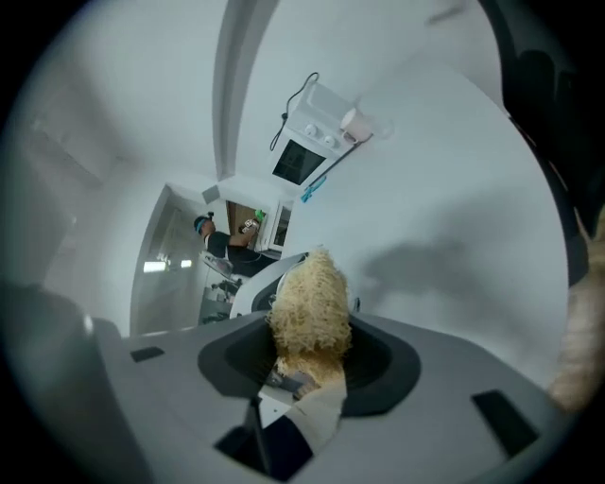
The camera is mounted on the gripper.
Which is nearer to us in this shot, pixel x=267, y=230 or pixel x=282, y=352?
pixel x=282, y=352

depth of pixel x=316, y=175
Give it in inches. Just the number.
25.5

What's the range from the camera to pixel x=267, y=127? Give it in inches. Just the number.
33.9

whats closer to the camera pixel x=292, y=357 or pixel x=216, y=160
pixel x=292, y=357

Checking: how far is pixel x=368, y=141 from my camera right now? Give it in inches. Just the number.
15.8

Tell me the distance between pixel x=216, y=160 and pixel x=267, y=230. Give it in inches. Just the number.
35.4

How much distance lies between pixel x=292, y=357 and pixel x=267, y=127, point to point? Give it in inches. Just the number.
48.3

